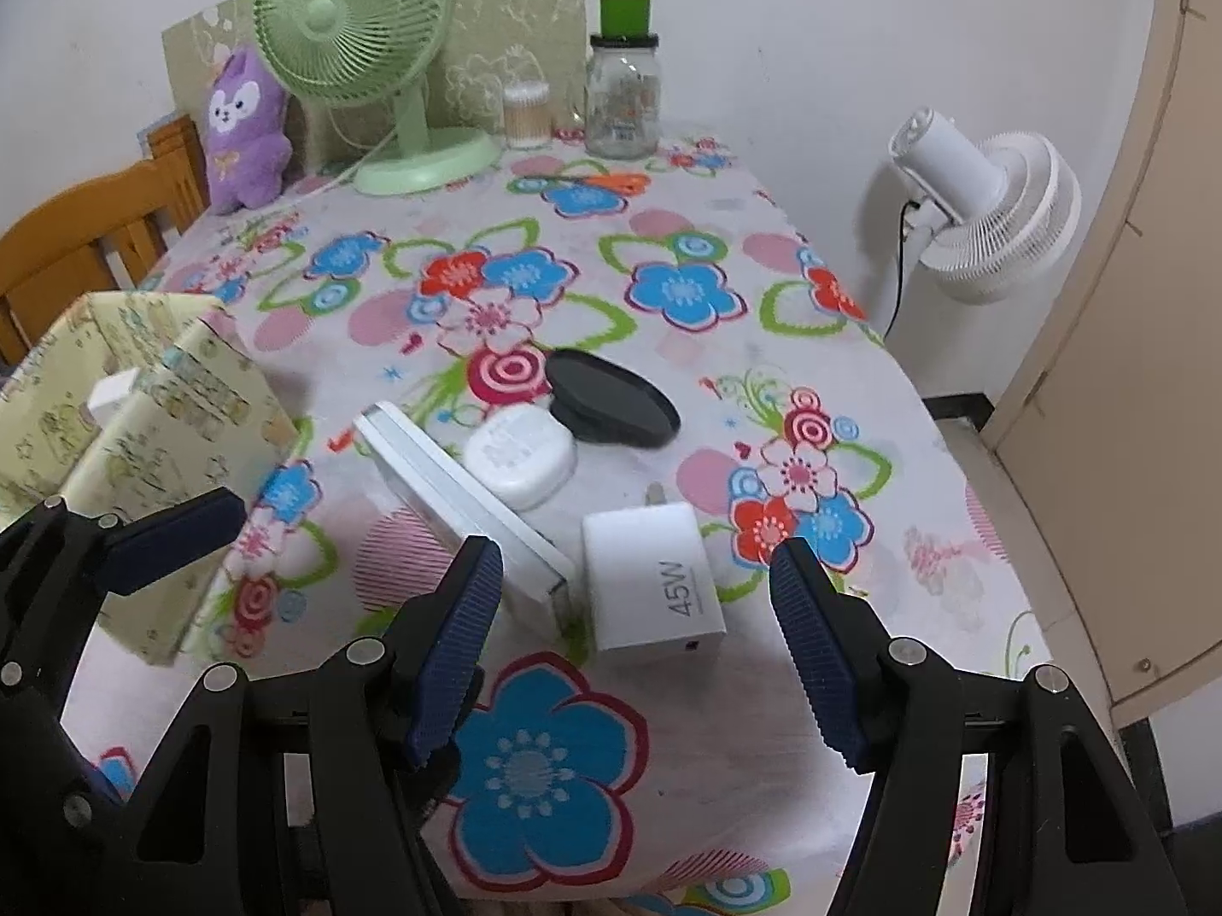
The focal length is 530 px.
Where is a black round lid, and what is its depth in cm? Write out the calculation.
Position in the image: (610, 410)
Endpoints: (547, 380), (676, 436)
Size in pixels = sqrt((676 - 547)^2 + (436 - 380)^2) = 141 px
Actual size: about 6.7 cm
Depth = focal length * actual size / size in pixels = 530 * 6.7 / 141 = 25.2 cm
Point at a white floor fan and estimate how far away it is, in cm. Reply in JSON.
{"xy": [990, 213], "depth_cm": 54.9}
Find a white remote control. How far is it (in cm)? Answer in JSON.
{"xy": [460, 504], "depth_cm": 18.5}
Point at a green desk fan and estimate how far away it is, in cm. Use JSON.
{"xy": [358, 43], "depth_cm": 32.6}
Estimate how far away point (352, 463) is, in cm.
24.7
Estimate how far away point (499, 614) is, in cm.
20.0
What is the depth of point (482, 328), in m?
0.32
